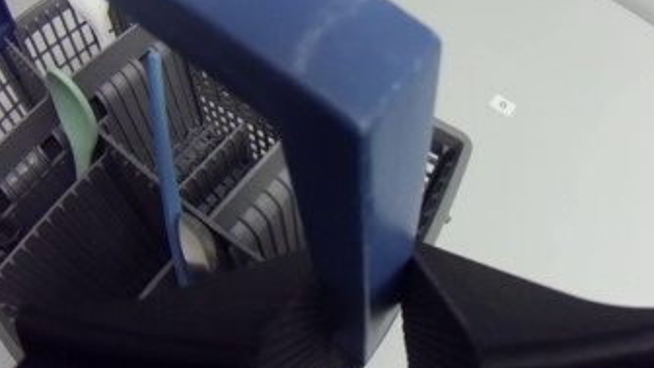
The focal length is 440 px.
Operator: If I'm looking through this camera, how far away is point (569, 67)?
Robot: 34.0cm
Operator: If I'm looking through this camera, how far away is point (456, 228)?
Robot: 26.0cm
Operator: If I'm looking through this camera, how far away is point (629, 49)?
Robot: 36.0cm
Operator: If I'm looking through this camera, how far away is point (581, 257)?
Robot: 24.7cm
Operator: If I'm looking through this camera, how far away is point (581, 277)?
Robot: 24.0cm
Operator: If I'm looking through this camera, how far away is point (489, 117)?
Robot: 30.5cm
